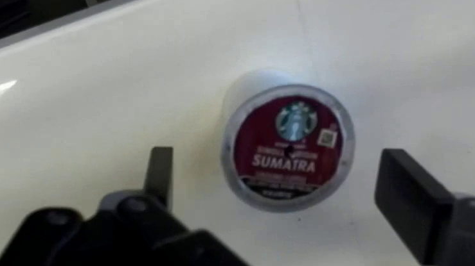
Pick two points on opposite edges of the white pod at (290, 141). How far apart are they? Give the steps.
Actual span ≈ 5.2 cm
Edges: (223, 137), (354, 145)
Apparent span = sqrt((354 - 223)^2 + (145 - 137)^2) = 131 px
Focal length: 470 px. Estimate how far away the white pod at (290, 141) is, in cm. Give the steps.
Depth = focal length * actual span / apparent span = 470 * 5.2 / 131 = 18.7 cm
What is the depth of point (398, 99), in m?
0.209
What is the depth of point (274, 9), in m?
0.193
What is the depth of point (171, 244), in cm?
9.6
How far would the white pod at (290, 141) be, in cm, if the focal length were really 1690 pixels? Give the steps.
Depth = focal length * actual span / apparent span = 1690 * 5.2 / 131 = 67.1 cm
